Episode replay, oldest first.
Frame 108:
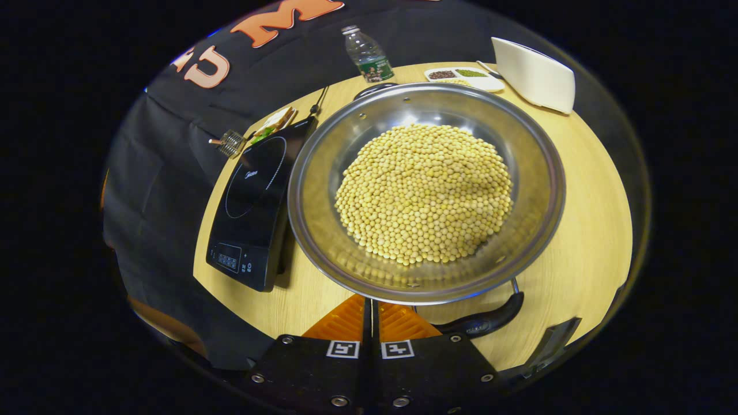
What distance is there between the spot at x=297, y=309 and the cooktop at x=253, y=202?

192 millimeters

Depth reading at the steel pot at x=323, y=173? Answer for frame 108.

212 millimeters

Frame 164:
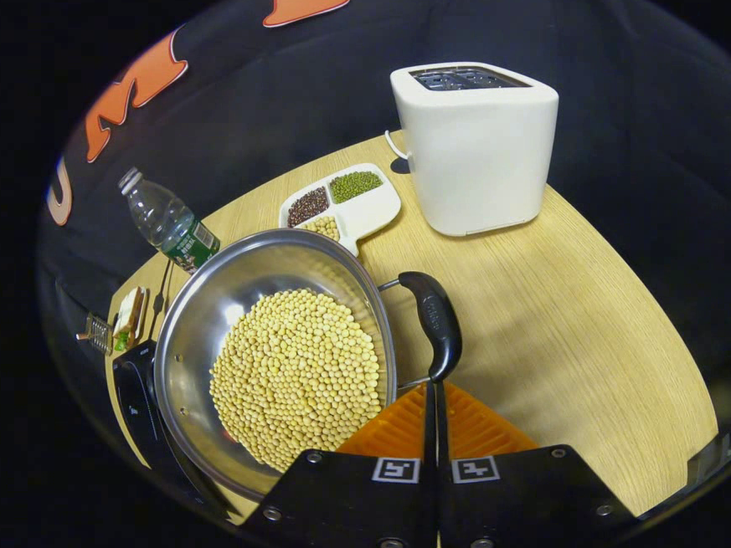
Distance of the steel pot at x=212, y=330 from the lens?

271 millimeters

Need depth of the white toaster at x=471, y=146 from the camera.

154 millimeters

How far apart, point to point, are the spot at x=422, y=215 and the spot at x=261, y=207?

303 millimeters

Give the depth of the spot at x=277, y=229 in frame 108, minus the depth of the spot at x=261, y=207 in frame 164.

-230 millimeters

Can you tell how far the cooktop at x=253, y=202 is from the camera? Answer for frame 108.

250 millimeters

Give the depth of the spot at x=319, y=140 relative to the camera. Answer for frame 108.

204 millimeters

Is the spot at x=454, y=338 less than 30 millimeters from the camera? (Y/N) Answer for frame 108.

N

